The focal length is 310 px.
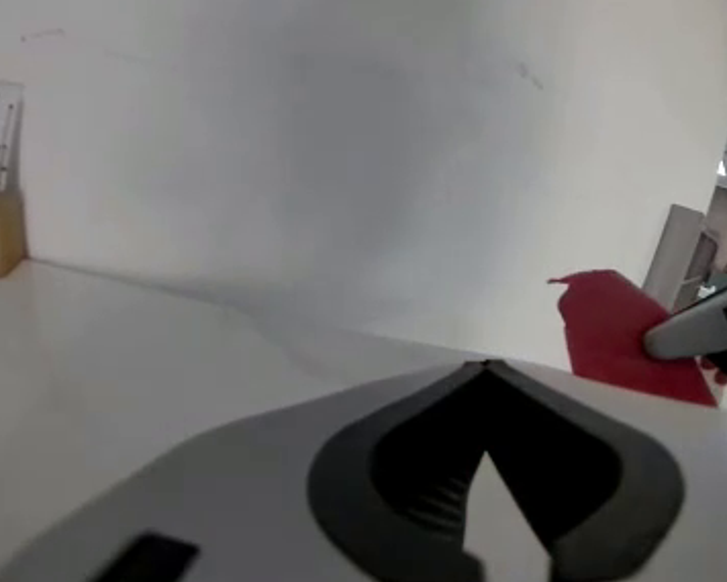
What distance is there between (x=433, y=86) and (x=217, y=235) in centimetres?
26.5

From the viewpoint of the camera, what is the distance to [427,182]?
33.9 cm

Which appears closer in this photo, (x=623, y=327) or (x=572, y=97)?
(x=623, y=327)

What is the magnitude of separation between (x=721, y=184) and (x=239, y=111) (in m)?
5.065

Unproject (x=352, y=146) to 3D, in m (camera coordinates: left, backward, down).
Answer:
(0.017, -0.291, -0.141)

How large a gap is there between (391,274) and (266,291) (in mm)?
142

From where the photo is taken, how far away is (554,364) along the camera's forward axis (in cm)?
71.4

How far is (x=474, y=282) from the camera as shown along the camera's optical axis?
0.447m

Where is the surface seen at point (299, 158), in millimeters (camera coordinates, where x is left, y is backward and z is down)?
(66, -283, -120)

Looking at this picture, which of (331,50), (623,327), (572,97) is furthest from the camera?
(572,97)

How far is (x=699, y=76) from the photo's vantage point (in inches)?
16.94

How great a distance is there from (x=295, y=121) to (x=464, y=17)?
221 millimetres

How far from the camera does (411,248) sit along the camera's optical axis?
1.233 ft

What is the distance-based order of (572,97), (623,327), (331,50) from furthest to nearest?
(572,97) → (331,50) → (623,327)

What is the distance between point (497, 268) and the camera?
1.485ft

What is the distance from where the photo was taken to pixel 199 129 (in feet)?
0.801

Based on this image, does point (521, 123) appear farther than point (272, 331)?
Yes

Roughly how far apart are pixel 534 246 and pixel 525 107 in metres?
0.240

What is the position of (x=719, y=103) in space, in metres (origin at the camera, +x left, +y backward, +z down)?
(-1.502, -0.566, -0.770)

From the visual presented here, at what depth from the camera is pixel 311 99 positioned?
0.257 meters

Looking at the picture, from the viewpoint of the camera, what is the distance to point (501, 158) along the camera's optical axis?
355 mm

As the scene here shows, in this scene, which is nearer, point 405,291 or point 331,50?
point 331,50

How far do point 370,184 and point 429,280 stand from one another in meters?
0.158
